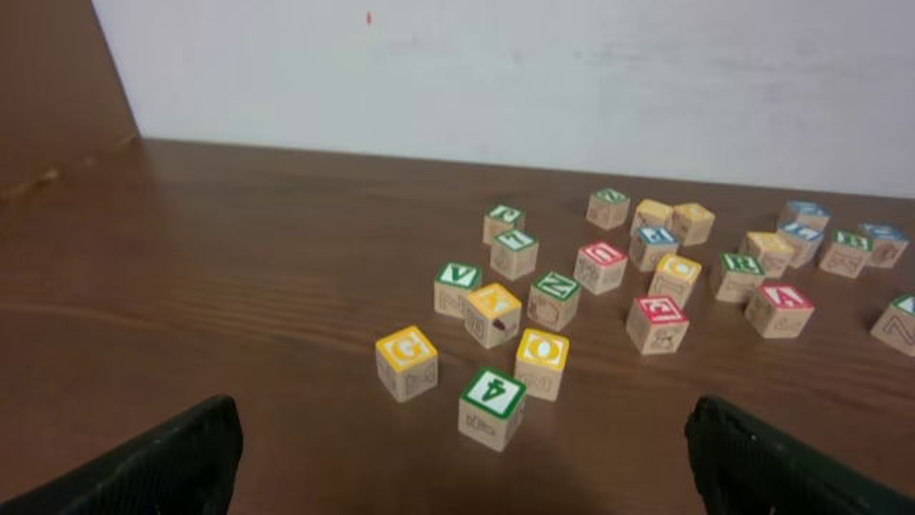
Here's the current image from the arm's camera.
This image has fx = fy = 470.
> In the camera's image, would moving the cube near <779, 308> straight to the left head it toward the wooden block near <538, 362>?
Yes.
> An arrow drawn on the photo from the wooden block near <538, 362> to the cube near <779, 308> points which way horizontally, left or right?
Right.
